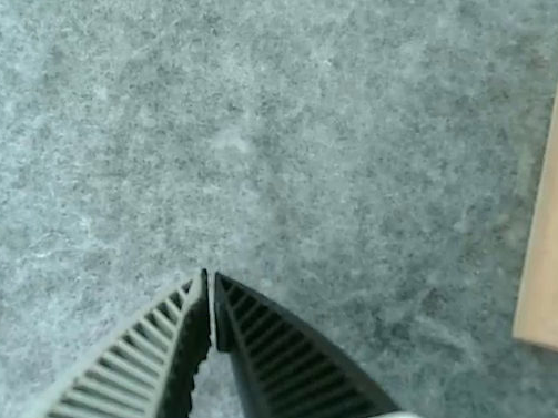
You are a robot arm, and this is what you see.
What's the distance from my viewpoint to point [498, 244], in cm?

14.8 cm

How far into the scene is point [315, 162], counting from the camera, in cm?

15.5 cm

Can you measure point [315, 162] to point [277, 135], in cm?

1.5 cm

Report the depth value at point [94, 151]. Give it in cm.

15.8 cm

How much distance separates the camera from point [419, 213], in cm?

15.0 cm

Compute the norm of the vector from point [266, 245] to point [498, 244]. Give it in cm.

6.7 cm

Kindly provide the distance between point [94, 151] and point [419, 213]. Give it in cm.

10.2 cm

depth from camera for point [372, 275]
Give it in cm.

14.6 cm

